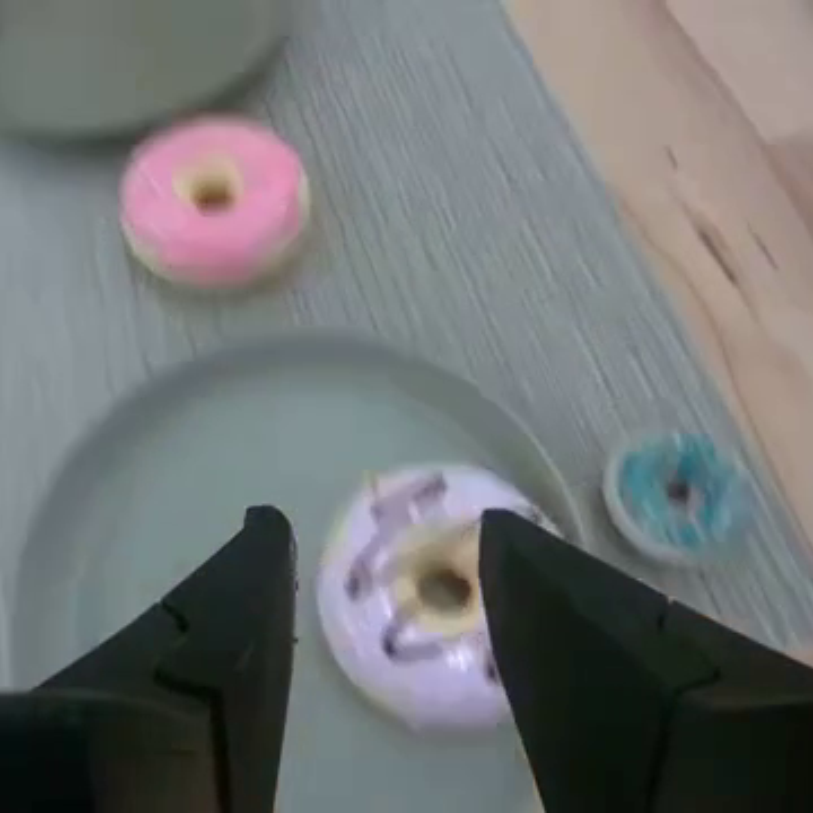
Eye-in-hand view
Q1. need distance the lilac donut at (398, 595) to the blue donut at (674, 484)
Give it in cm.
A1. 10.9cm

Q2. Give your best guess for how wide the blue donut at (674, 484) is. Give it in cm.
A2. 4.7cm

